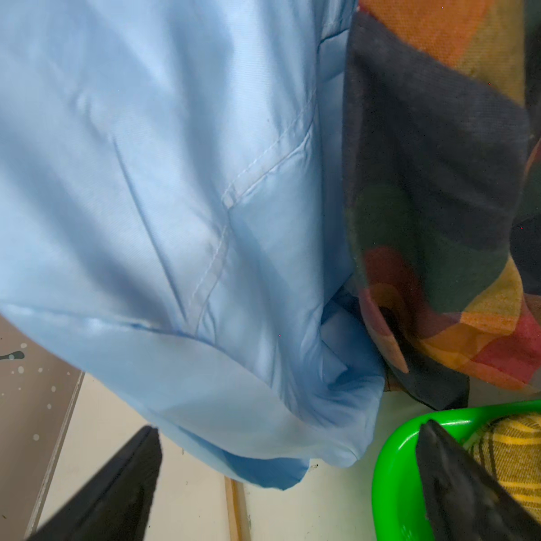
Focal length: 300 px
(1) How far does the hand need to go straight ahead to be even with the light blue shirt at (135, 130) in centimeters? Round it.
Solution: 2
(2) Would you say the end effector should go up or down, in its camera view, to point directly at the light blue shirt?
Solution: up
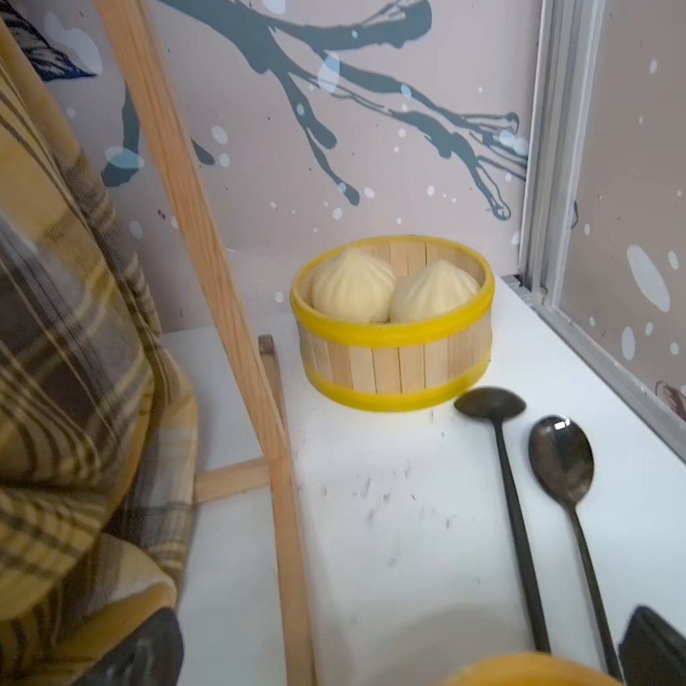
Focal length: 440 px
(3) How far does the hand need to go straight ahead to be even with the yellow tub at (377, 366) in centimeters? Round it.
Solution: 22
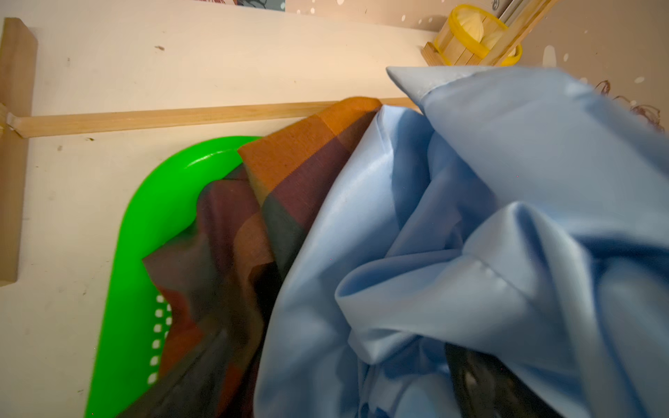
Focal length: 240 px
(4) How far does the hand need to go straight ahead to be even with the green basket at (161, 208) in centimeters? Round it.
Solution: 7
